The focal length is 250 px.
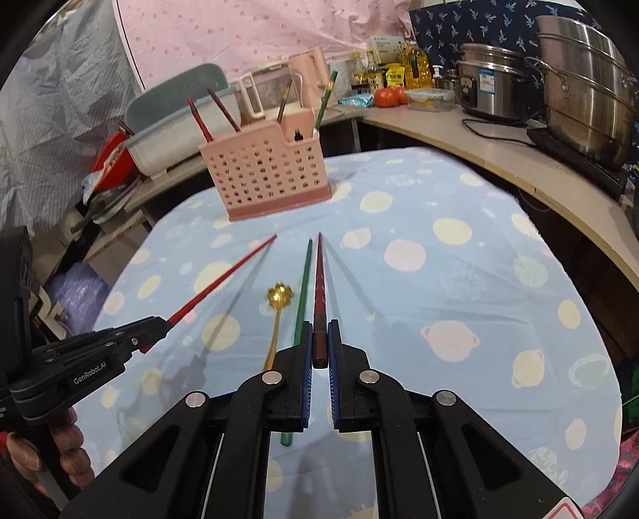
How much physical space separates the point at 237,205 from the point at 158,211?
1.602 feet

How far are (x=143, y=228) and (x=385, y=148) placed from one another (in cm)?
90.5

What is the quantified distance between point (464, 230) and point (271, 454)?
318 mm

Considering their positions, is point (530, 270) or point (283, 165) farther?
point (283, 165)

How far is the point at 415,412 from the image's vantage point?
0.206 feet

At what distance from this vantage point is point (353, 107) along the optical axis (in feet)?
2.261

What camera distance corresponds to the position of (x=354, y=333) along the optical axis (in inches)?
8.37

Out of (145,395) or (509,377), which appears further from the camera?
(145,395)

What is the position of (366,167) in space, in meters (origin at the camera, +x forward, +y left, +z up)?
(0.461, -0.091, 0.202)

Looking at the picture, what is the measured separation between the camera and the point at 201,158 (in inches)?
25.31

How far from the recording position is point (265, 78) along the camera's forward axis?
745mm

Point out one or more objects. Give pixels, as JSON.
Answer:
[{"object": "dark red chopstick", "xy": [319, 279]}]

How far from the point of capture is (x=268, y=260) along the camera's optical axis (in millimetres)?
312

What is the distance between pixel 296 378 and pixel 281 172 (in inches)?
13.27

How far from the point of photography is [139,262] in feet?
1.294

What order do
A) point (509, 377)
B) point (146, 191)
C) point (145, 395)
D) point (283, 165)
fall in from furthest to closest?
point (146, 191) → point (283, 165) → point (145, 395) → point (509, 377)

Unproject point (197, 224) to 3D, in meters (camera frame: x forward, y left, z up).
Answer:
(0.441, 0.244, 0.087)

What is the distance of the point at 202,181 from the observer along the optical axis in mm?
674
